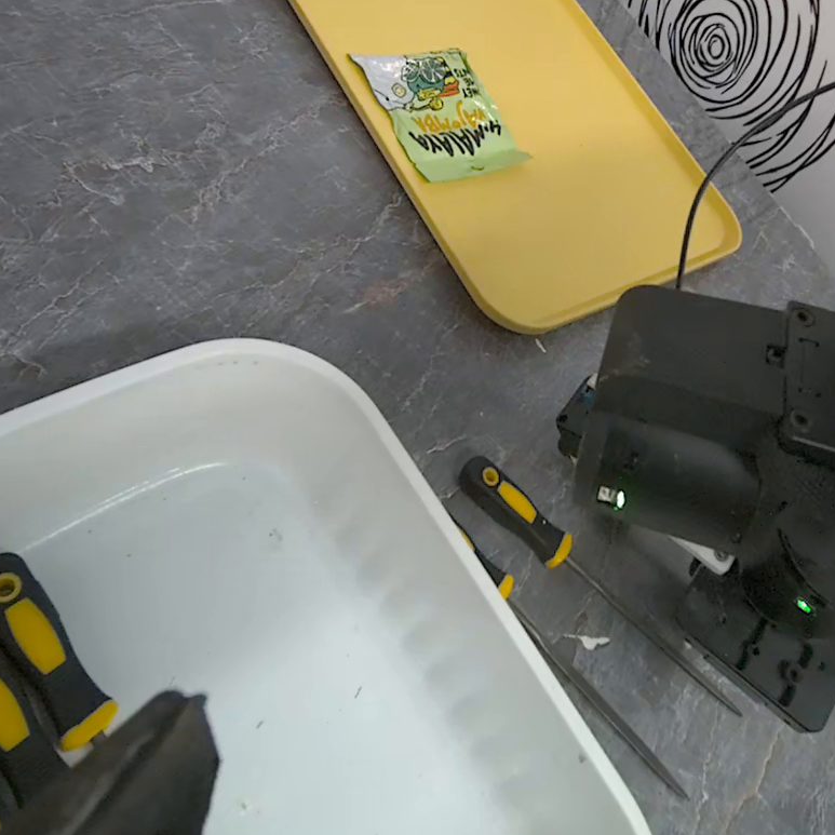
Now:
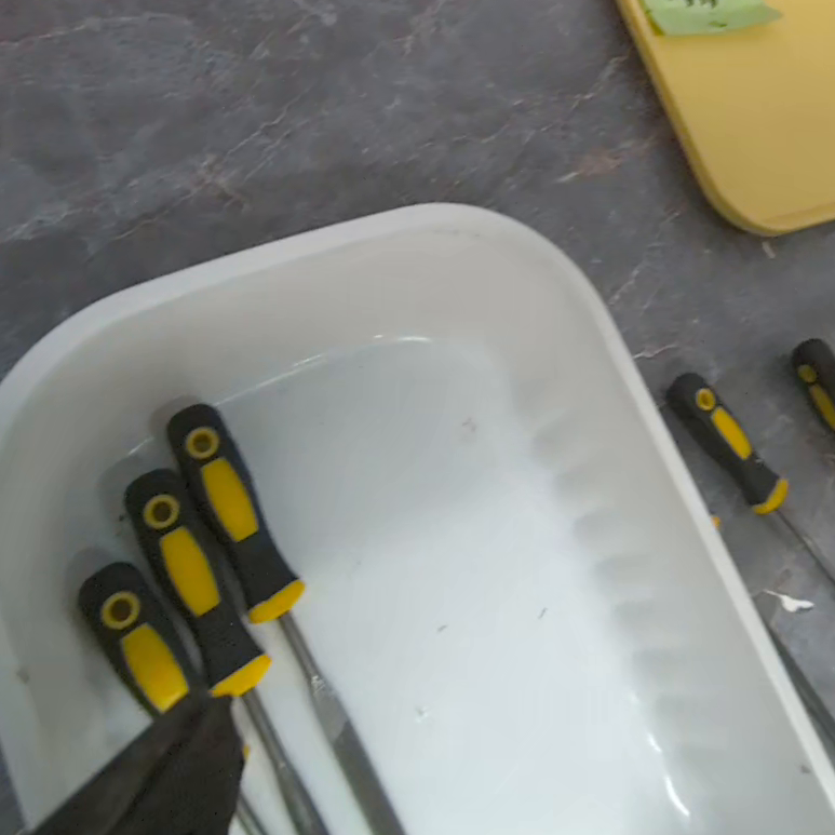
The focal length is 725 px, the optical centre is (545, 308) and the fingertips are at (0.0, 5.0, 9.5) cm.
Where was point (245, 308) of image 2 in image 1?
[40, 458]
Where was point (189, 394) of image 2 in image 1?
out of view
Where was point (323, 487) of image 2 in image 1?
[134, 611]
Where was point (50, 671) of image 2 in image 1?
out of view
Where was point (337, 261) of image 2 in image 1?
[123, 403]
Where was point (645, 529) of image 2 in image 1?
[438, 597]
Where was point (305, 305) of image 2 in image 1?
[100, 448]
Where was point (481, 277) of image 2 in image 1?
[265, 399]
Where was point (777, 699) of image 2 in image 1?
[553, 705]
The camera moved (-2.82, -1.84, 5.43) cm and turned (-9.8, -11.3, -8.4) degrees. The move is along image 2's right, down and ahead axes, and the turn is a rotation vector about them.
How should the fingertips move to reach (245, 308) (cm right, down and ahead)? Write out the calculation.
In image 1: (40, 458)
Lens distortion: small, but non-square pixels can throw off triangulation
Depth by eye ≈ 19.4 cm
Right of the camera = (x − centre x) × depth ÷ focal length = (245 − 545) × 19.4 ÷ 725 = -8.0 cm
Down from the camera = (y − centre y) × depth ÷ focal length = (308 − 308) × 19.4 ÷ 725 = 0.0 cm
Offset = (right, down, depth) − fingertips = (-8.0, 0.0, 19.4) − (0.0, 5.0, 9.5) = (-8.0, -5.0, 9.9) cm
Between the fingers? no
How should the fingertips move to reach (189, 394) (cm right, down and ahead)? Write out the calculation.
In image 1: out of view, so can't triangulate
Depth by eye ≈ 21.8 cm
Right of the camera ≈ -10.7 cm
Down from the camera ≈ 2.4 cm
Offset = (right, down, depth) − fingertips = (-10.7, 2.4, 21.8) − (0.0, 5.0, 9.5) = (-10.7, -2.6, 12.3) cm
Between the fingers? no
